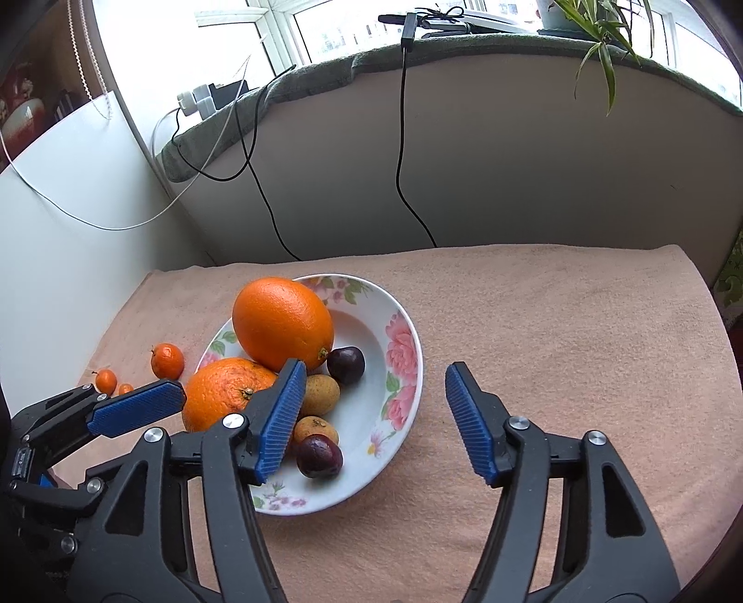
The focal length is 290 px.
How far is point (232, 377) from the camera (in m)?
0.144
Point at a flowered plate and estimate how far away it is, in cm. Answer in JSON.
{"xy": [372, 417], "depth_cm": 15.5}
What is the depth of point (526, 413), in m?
0.143
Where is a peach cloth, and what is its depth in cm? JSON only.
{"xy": [609, 340], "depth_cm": 14.9}
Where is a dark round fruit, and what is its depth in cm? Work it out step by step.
Location: (347, 365)
Edges: (343, 347), (349, 385)
Span in pixels = sqrt((349 - 343)^2 + (385 - 347)^2) = 38 px
True span ≈ 2.5 cm
Distance from the camera = focal length * true span / span in pixels = 290 * 2.5 / 38 = 19.1 cm
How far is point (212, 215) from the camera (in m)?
0.481
